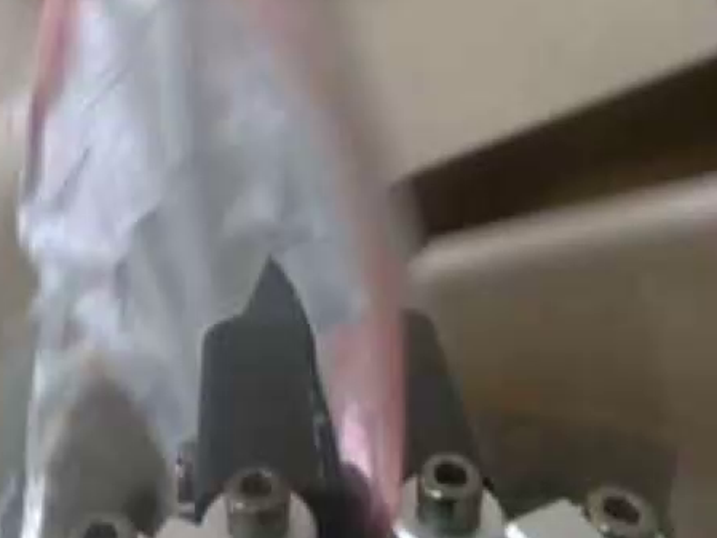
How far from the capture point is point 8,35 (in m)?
0.586

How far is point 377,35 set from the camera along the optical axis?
0.447 meters

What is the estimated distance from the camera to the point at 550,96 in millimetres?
442

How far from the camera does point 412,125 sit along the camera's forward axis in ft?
1.574

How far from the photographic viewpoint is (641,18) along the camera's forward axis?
0.401m

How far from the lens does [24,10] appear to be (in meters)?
0.594

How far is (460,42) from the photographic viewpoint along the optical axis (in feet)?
1.430

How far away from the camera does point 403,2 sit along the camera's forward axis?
16.89 inches

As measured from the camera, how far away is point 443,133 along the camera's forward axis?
47.6 cm
